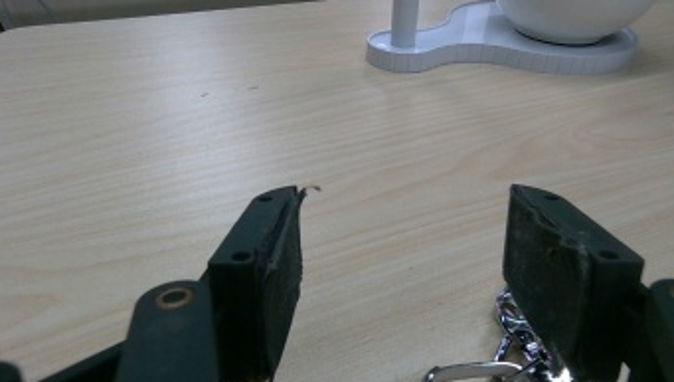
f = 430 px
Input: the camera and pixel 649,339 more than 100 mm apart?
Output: no
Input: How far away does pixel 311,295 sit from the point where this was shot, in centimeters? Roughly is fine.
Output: Around 16 cm.
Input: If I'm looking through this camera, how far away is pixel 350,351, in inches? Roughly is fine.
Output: I'd estimate 6 in.
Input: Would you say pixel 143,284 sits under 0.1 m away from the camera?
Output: no
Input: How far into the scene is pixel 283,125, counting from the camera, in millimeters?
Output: Looks like 263 mm.
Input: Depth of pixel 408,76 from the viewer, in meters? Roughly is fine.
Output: Estimated at 0.32 m.
